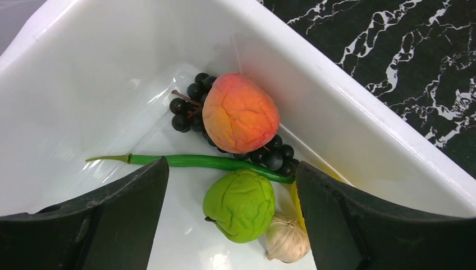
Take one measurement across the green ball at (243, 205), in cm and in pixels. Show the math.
Real size ≈ 6.3 cm
Edges: (217, 181), (267, 227)
Apparent size = √((267 - 217)² + (227 - 181)²) = 68 px
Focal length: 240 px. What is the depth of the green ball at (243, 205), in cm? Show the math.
Depth = focal length · real size / apparent size = 240 · 6.3 / 68 = 22.2 cm
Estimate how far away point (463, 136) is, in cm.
29.6
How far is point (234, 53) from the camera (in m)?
0.193
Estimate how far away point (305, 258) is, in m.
0.266
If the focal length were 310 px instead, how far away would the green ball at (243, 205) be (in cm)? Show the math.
Depth = focal length · real size / apparent size = 310 · 6.3 / 68 = 28.7 cm
